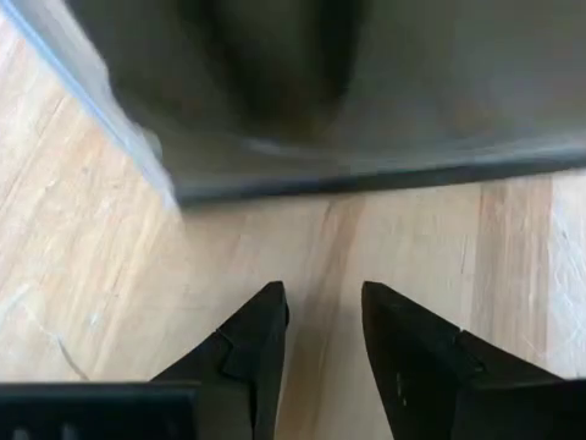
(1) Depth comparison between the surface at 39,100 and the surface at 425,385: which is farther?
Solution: The surface at 39,100
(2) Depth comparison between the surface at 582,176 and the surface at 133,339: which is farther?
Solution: The surface at 582,176
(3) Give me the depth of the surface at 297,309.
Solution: 11.0 centimetres
